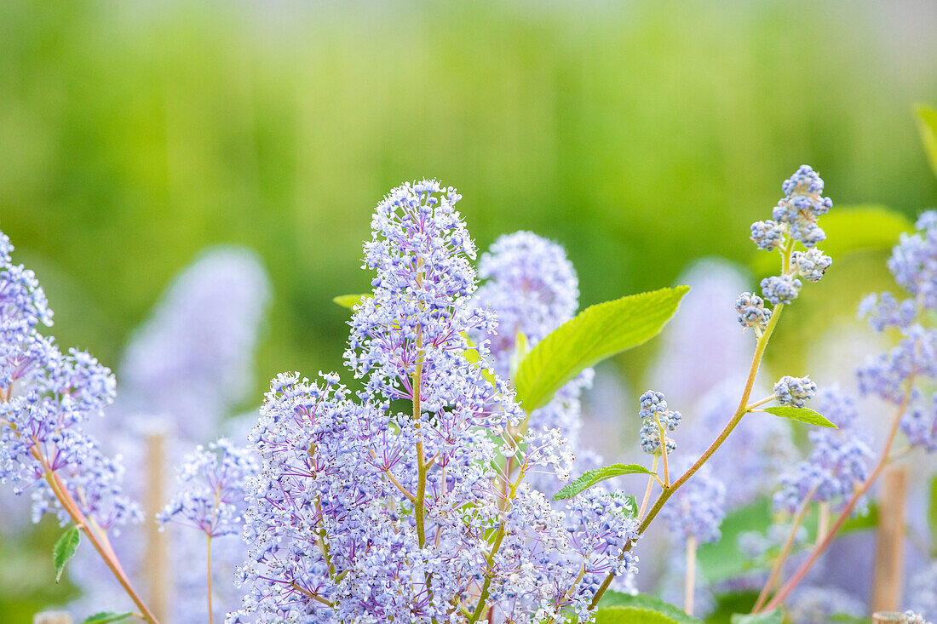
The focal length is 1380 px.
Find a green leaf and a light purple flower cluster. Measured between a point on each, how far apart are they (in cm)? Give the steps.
Green leaf: at (591, 342), depth ≈ 46.8 cm
Light purple flower cluster: at (420, 466), depth ≈ 43.0 cm
Offset across the image ≈ 6.8 cm
Depth offset = 46.8 − 43.0 = 3.8 cm
Distance = √(offset across the image² + depth offset²) = √(6.8² + 3.8²) = 7.8 cm
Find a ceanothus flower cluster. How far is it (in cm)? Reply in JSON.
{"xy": [532, 316], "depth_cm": 53.6}
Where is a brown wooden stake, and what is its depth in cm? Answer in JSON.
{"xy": [152, 529], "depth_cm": 73.0}
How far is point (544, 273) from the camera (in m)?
0.536
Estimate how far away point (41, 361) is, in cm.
46.4
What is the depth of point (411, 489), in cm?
44.1
